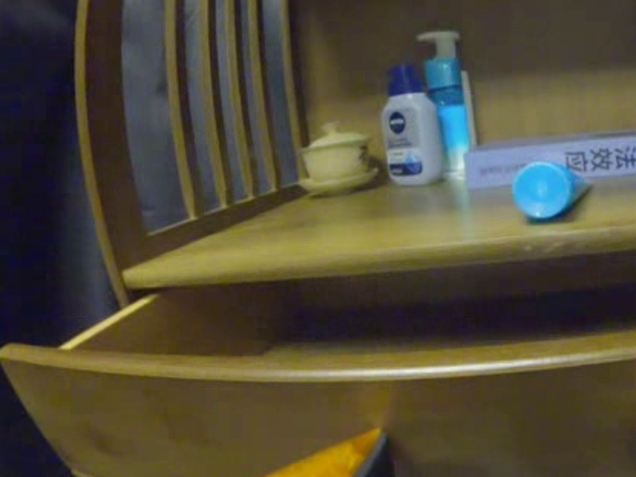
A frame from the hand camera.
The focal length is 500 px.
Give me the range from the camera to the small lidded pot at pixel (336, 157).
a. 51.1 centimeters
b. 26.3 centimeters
a
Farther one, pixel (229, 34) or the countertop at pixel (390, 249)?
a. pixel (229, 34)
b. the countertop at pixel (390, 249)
a
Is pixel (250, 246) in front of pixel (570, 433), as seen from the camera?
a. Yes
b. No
b
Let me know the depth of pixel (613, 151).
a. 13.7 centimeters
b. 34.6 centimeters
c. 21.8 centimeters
b
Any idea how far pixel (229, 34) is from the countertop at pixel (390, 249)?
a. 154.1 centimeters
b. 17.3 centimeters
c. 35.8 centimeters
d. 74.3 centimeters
c
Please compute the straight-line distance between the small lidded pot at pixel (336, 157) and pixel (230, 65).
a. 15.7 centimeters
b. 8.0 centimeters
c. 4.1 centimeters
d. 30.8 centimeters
a
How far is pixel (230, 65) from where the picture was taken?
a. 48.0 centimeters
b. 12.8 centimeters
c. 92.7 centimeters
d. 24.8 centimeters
a
